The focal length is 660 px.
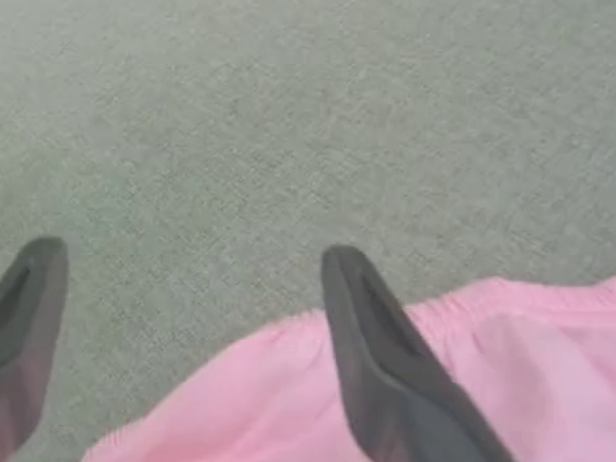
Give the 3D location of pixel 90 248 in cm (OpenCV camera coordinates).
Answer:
(-8.7, 0.8, 25.3)

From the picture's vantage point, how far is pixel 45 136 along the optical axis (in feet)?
0.997

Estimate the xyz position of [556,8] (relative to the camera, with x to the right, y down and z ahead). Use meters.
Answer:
(0.101, -0.093, 0.294)

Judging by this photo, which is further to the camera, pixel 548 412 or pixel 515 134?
pixel 515 134

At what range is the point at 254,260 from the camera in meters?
0.233

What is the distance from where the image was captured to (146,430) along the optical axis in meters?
0.199

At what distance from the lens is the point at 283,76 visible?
0.966 ft

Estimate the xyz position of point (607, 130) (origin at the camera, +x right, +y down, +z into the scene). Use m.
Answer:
(0.099, -0.034, 0.246)

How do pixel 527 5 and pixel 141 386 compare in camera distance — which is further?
pixel 527 5

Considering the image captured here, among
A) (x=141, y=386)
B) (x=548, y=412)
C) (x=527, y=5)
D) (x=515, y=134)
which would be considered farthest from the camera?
(x=527, y=5)

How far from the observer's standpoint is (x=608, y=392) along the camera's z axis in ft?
0.616

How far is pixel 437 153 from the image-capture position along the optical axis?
251 millimetres

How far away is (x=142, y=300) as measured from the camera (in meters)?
0.233

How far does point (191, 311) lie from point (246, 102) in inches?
4.16

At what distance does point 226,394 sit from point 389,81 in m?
0.149

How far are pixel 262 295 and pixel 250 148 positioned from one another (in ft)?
0.237

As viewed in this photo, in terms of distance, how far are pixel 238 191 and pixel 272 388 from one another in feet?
0.274

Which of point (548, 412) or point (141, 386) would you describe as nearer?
point (548, 412)

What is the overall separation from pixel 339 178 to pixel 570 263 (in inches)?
3.13

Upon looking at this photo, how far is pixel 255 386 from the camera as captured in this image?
202mm

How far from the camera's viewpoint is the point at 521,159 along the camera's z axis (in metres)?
0.244

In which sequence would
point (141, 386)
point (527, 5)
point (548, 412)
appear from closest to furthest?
point (548, 412) → point (141, 386) → point (527, 5)

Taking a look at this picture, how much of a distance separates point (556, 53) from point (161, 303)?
180 millimetres
